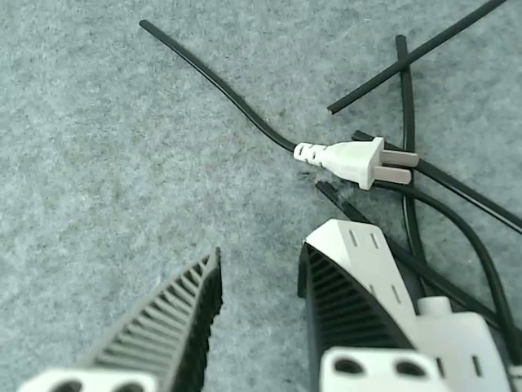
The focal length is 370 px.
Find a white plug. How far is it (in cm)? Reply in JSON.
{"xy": [354, 161], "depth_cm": 15.9}
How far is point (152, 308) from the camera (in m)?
0.098
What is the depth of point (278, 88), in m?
0.196
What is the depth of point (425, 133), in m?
0.175
